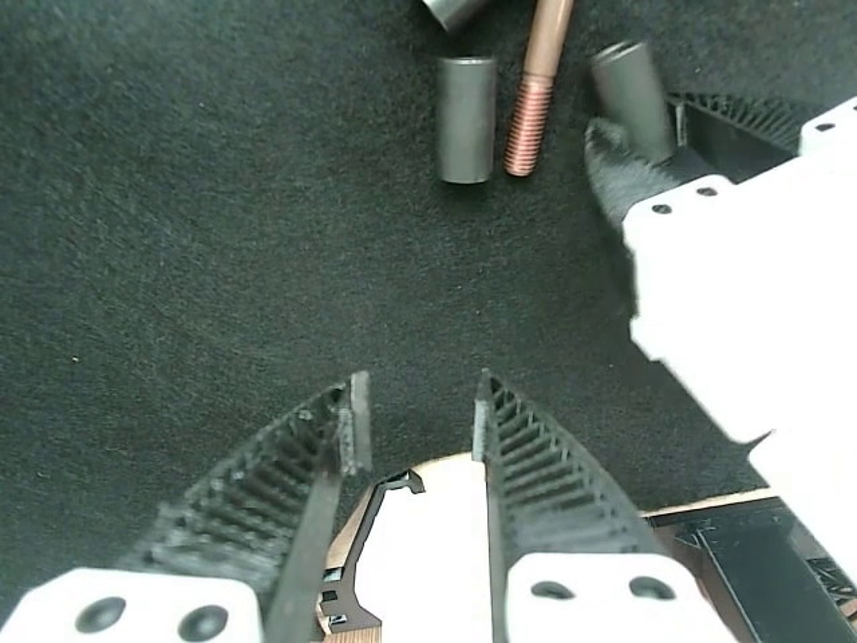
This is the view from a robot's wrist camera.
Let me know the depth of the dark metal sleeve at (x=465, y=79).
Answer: 6 inches
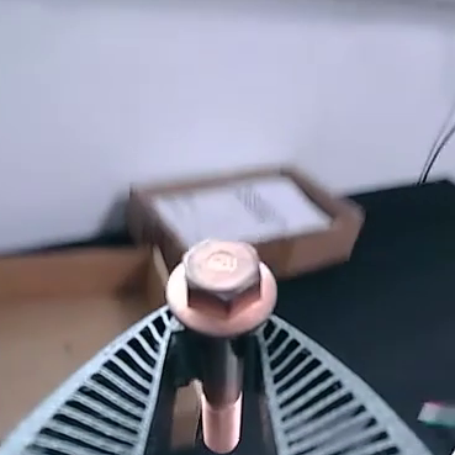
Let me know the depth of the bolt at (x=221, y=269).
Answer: 4 inches
